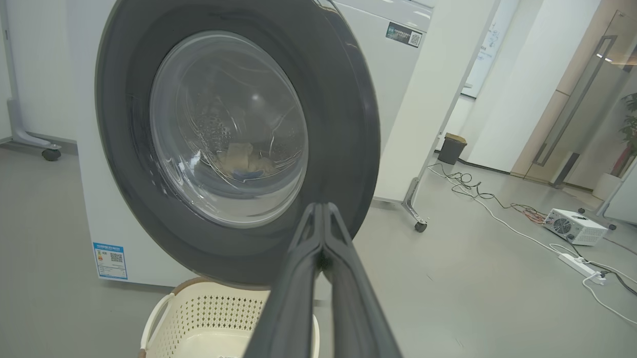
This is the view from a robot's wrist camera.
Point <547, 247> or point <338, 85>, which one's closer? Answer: point <338, 85>
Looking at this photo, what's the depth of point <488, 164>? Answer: approximately 359 cm
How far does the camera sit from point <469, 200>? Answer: approximately 205 cm
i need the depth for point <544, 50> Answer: approximately 290 cm
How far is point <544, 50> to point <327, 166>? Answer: approximately 411 cm
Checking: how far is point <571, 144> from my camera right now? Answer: approximately 353 cm
